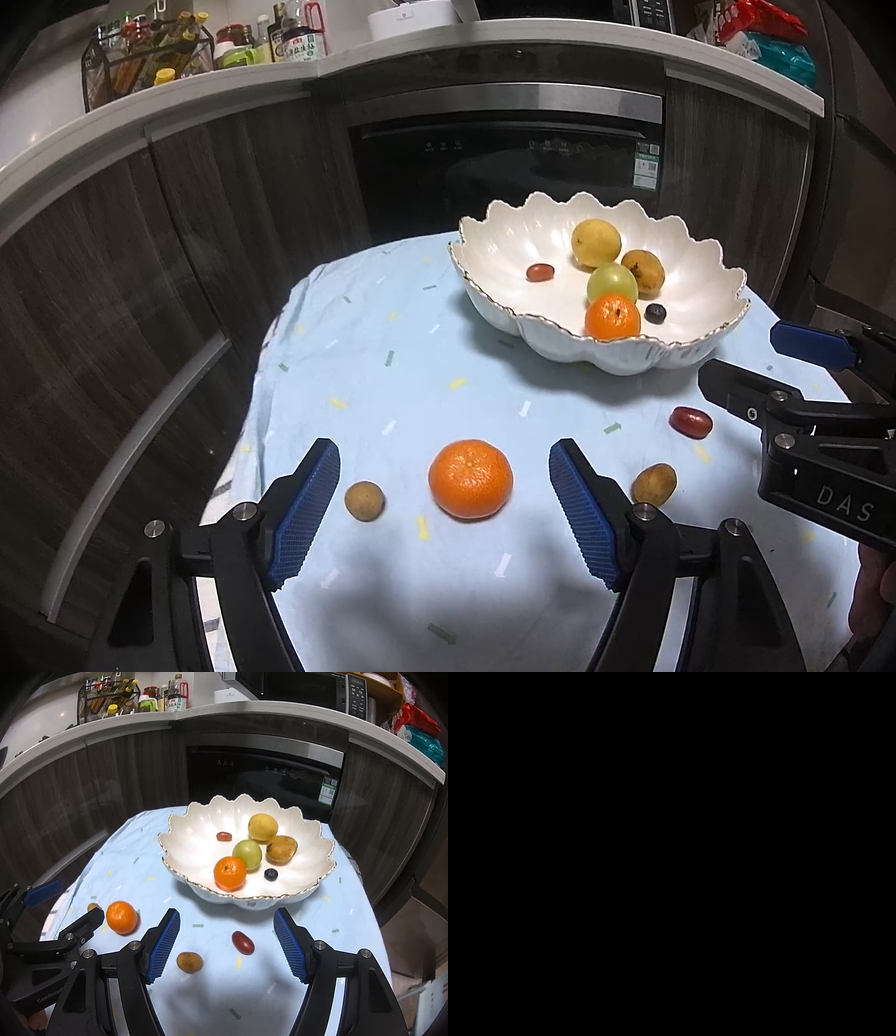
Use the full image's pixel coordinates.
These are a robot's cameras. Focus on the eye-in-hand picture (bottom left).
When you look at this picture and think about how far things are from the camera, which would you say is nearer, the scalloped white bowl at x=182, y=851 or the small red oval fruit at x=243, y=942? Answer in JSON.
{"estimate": "small red oval fruit"}
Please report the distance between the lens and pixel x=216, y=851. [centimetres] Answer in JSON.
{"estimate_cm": 31.6}
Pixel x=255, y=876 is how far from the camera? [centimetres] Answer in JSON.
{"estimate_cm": 27.3}
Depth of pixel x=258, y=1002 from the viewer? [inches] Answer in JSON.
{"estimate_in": 5.5}
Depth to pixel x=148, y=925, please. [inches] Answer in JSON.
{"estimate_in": 8.2}
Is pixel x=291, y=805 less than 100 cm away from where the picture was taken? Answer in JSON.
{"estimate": true}
